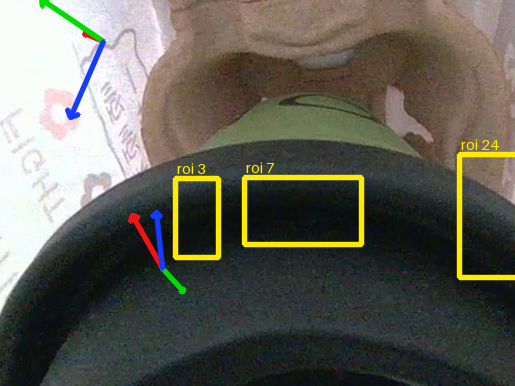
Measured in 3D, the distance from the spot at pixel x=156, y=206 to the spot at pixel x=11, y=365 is 31 mm.
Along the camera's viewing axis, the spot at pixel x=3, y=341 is 72 mm out.
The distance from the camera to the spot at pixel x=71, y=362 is 65 mm.
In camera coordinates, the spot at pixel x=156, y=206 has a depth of 66 mm.
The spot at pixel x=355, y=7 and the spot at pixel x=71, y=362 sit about 123 mm from each other.
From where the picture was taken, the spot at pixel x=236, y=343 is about 55 mm away.
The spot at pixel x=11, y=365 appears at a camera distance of 73 mm.
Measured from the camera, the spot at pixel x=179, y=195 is 65 mm away.
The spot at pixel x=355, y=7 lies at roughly 148 mm from the camera.
